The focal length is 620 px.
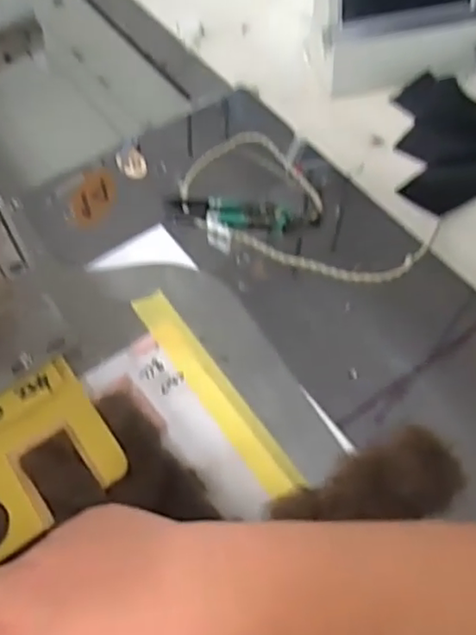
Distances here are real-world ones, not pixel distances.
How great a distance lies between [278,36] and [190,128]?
0.560 feet

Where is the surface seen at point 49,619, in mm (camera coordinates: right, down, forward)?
(-83, 132, 275)

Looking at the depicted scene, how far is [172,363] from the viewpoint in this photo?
434 mm

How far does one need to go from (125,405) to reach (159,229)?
0.152 metres

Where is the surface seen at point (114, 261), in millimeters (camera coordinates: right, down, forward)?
(-94, -42, 467)

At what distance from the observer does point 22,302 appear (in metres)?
0.435

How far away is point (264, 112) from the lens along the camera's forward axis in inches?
22.48

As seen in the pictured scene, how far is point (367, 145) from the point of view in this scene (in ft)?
1.847

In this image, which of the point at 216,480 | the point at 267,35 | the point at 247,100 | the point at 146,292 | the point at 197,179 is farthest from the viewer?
the point at 267,35

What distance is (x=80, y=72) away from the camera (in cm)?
58.7

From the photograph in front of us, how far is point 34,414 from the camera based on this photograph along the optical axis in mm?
400

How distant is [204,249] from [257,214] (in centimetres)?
5.2

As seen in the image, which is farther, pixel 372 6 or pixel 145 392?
pixel 372 6

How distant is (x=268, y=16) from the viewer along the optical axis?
0.662m

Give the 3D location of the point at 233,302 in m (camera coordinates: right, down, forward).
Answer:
(-0.004, -0.011, 0.461)

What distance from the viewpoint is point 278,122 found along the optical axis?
56.5 cm

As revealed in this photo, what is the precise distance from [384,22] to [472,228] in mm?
212

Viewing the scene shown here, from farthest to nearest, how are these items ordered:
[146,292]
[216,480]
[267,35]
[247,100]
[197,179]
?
[267,35] > [247,100] > [197,179] > [146,292] > [216,480]

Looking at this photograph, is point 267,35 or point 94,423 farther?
point 267,35

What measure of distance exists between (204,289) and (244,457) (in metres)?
0.132

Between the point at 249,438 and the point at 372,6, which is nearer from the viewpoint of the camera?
the point at 249,438

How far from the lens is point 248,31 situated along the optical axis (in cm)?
64.2
